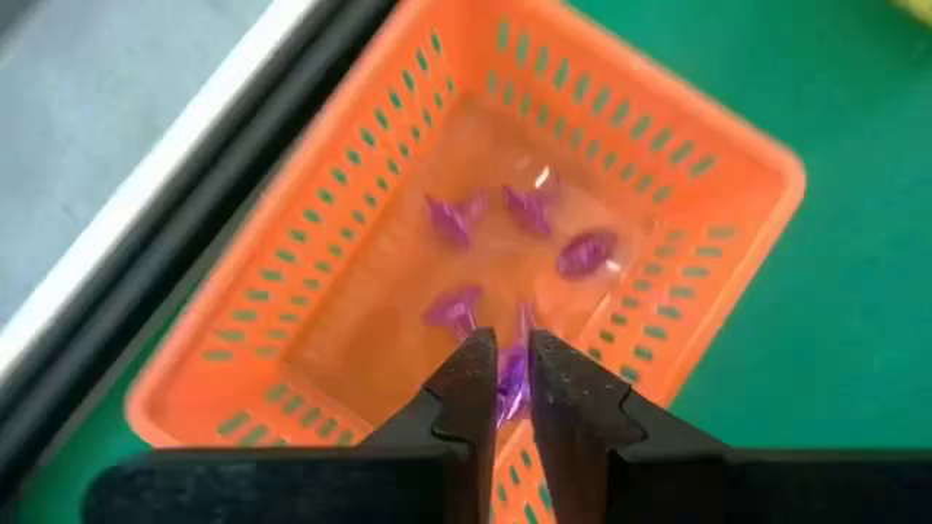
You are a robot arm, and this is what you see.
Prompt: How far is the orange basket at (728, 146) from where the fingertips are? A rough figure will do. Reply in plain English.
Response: 0.08 m away.

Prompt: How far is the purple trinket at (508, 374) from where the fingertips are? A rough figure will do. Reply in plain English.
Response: 0.06 m away.

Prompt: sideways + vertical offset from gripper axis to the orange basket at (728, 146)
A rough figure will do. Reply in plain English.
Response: It's 0.06 m right and 0.04 m up.

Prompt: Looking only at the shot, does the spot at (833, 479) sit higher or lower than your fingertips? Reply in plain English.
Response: The spot at (833, 479) is lower in the shot.

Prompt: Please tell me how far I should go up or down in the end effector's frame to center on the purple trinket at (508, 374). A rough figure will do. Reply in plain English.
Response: It's 0.04 m down in the gripper's frame.

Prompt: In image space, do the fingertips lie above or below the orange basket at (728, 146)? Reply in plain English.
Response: In the frame, the fingertips are below the orange basket at (728, 146).

